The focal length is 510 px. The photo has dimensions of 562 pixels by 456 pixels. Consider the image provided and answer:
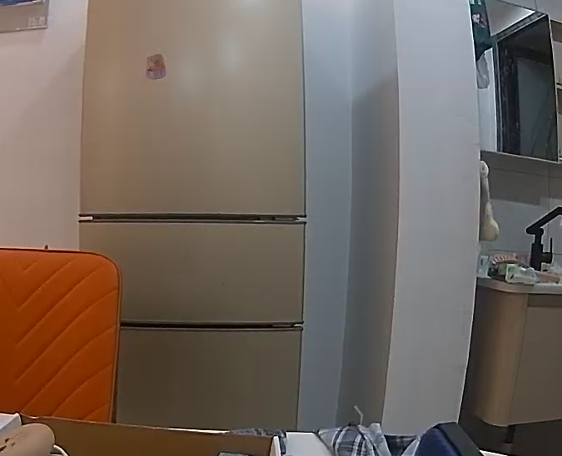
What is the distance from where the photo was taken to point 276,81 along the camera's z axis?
1.15 metres

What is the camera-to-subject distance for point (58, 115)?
5.134 feet

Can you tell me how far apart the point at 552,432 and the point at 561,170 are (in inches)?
41.21

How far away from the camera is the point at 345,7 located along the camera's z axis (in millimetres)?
1695

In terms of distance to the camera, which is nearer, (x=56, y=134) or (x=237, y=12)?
(x=237, y=12)

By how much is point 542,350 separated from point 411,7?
1.01 meters

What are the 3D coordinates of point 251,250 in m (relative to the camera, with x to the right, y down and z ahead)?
(-0.065, 0.049, 1.140)

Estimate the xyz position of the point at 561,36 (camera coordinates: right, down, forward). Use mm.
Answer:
(1162, -793, 1758)

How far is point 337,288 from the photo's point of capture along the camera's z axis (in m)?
1.71

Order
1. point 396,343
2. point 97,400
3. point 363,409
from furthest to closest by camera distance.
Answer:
point 363,409
point 396,343
point 97,400

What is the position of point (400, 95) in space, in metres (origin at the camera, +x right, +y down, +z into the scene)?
(0.313, -0.341, 1.263)

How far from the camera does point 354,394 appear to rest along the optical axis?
1.53m

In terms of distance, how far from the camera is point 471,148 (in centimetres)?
128.6

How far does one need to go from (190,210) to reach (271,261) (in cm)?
21.4

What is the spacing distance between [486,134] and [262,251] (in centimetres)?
101.5

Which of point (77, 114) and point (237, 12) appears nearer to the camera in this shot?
point (237, 12)

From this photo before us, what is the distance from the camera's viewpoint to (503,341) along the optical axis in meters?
1.31

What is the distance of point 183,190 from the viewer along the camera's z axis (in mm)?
1119

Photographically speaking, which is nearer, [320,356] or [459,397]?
[459,397]

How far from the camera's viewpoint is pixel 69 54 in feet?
5.13

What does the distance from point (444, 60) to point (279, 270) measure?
0.72 metres

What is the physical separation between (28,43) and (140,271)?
102.9 cm

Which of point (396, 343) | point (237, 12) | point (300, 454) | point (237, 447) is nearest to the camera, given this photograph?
point (237, 447)
